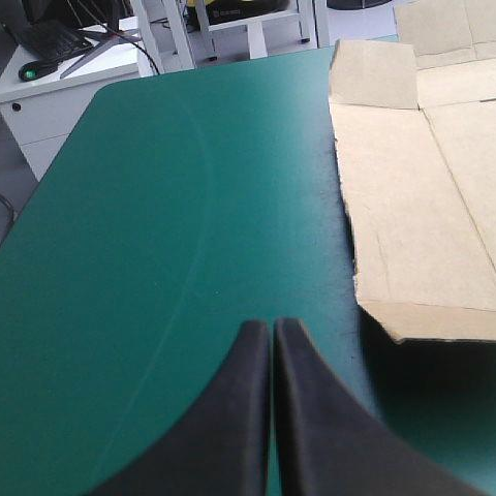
what sideways move puts the gripper in line with the teal-green cover at (148, 228) (cm)? Answer in a sentence.
The horizontal offset in the image from the tool tip to the teal-green cover at (148, 228) is 10.6 cm to the left.
